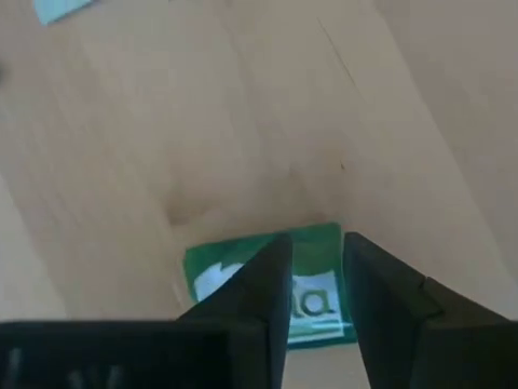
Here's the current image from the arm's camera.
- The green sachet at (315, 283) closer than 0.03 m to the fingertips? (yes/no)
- yes
